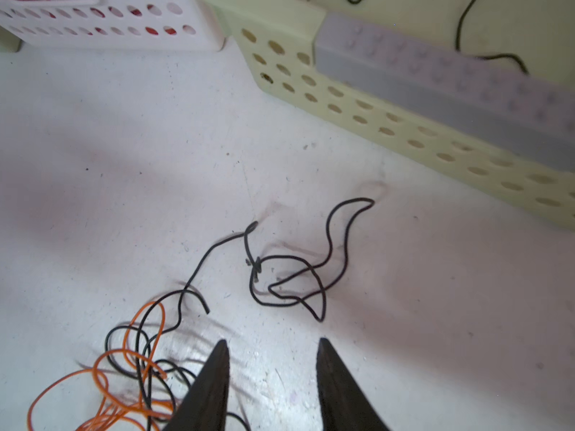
Operator: The spot at (439, 261) — depth? Give it in meters. Roughly is fine. Return JSON.
Robot: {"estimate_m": 0.14}
Operator: Depth estimate for the spot at (212, 78), please. Give it in meters. Roughly is fine. Return JSON.
Robot: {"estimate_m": 0.17}
Operator: Which one is more distant from the lens: the spot at (399, 61) or the spot at (222, 336)? Return JSON.
Robot: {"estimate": "spot at (222, 336)"}
Operator: Less than 0.4m between the lens and the spot at (70, 153)? Return JSON.
Robot: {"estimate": true}
